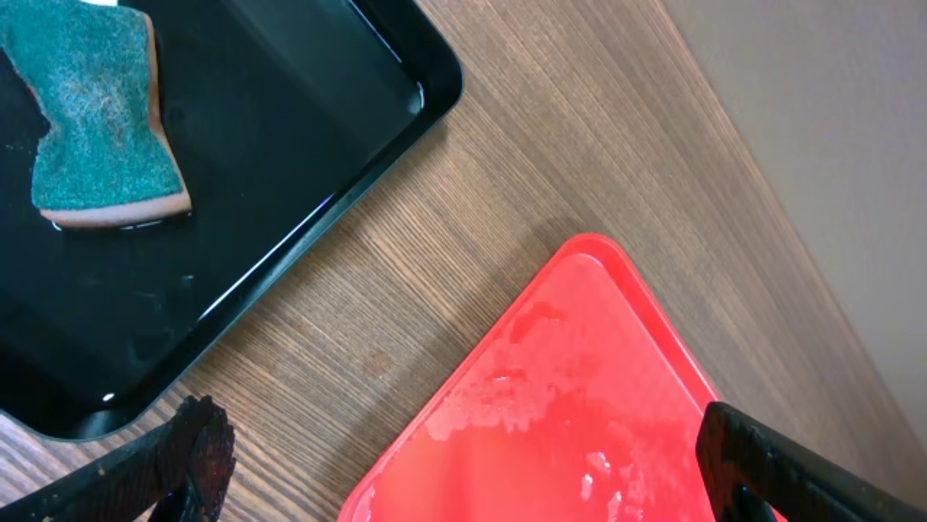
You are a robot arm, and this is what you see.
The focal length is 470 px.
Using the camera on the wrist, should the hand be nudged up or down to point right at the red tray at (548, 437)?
Down

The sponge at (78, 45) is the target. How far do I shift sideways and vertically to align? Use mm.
Left 162 millimetres, up 68 millimetres

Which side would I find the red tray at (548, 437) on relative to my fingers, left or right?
Right

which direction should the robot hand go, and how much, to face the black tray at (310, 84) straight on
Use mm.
Left 90 millimetres, up 45 millimetres

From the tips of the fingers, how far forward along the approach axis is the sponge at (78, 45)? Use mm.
~146 millimetres

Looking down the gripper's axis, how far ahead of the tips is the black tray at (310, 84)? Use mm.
~223 millimetres

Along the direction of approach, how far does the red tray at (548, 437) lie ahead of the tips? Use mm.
~183 millimetres

